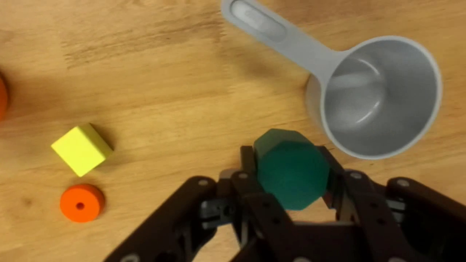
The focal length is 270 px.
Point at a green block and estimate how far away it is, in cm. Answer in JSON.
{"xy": [291, 170], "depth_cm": 14.1}
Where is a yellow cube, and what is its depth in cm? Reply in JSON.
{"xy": [82, 150], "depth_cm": 21.4}
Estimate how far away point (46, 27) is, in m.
0.217
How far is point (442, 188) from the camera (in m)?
0.273
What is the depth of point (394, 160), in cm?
26.2
